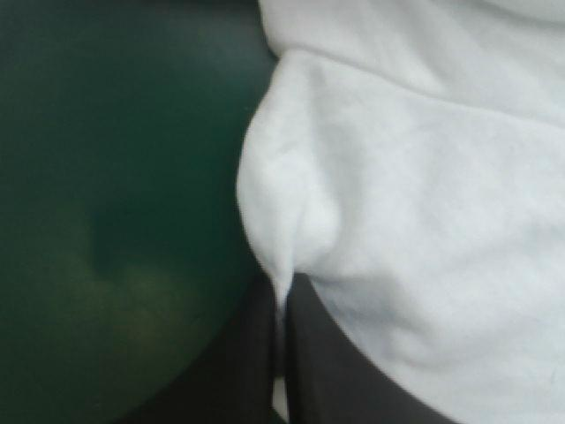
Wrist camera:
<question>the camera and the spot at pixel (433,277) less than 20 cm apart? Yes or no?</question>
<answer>yes</answer>
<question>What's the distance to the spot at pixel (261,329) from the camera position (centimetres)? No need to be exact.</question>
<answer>9 cm</answer>
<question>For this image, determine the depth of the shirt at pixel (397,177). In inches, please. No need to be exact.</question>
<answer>5 in</answer>
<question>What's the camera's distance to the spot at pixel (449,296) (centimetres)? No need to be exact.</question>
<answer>12 cm</answer>
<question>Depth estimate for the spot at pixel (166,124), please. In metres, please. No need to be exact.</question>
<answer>0.11 m</answer>
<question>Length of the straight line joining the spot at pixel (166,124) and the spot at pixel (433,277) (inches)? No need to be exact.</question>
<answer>3 in</answer>
